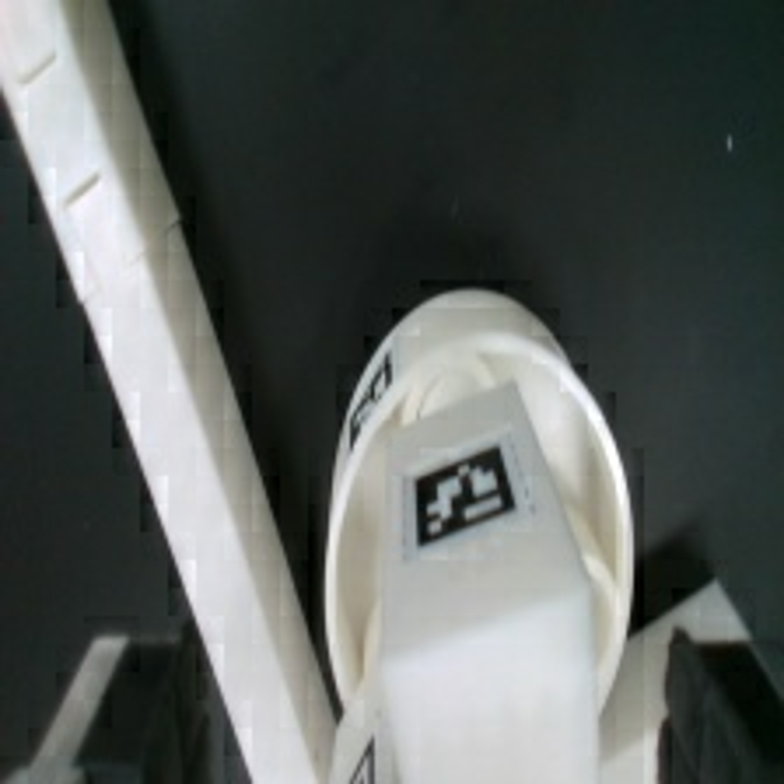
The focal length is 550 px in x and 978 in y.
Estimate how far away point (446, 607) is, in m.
0.096
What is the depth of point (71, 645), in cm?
21.5
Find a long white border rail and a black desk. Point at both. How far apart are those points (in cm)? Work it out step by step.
Long white border rail: at (159, 351), depth ≈ 16.3 cm
Black desk: at (631, 176), depth ≈ 18.9 cm
Difference across the image ≈ 15.4 cm
Depth difference = 18.9 − 16.3 = 2.6 cm
Straight-line distance = √(difference across the image² + depth difference²) = √(15.4² + 2.6²) = 15.6 cm
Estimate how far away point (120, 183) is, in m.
0.155
